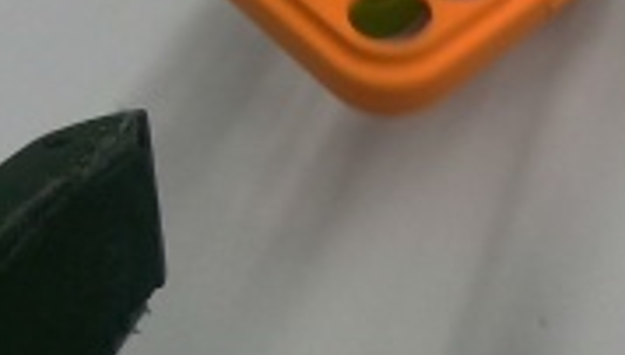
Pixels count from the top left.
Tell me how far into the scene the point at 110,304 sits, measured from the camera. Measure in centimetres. 8.6 cm
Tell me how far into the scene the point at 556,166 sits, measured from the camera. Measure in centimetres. 21.7 cm
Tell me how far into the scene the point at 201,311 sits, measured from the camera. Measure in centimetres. 20.8 cm
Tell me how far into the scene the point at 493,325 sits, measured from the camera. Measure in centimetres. 19.7 cm
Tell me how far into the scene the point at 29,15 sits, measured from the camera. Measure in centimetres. 26.3 cm
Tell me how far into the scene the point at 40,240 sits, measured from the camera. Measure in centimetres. 7.4 cm
